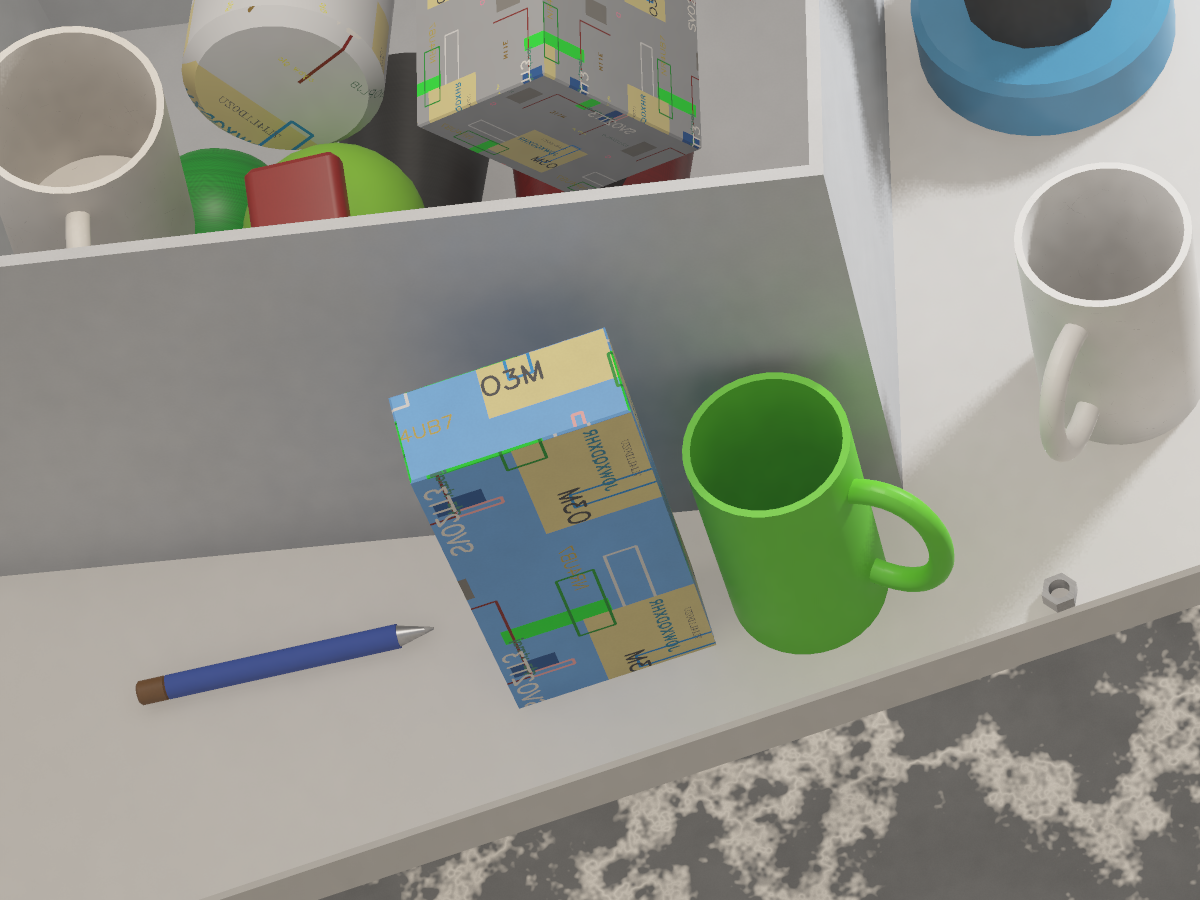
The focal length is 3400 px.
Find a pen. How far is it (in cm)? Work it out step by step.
Position in the image: (277, 662)
Edge pixels: (136, 694), (433, 628)
Apparent size = √((433 − 136)² + (694 − 628)²) = 304 px
Real size ≈ 12.7 cm
Distance = focal length × real size ÷ apparent size = 3400 × 12.7 ÷ 304 = 142.0 cm
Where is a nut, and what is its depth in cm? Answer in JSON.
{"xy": [1059, 583], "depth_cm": 135.7}
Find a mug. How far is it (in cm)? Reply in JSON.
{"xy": [84, 136], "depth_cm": 145.0}
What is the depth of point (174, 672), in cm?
142.5
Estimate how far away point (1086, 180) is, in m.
1.346
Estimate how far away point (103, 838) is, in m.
1.389
